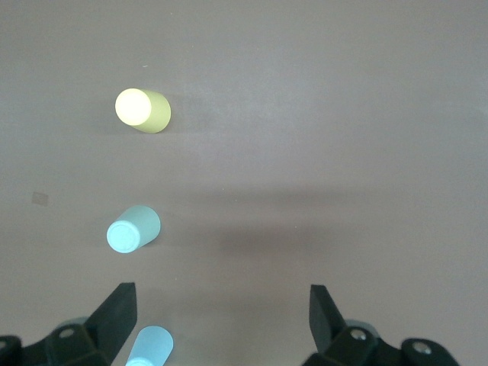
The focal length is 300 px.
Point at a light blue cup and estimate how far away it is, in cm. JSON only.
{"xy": [136, 228], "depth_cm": 48.0}
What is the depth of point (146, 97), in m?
0.451
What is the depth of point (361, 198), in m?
0.551
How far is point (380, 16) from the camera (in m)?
0.507
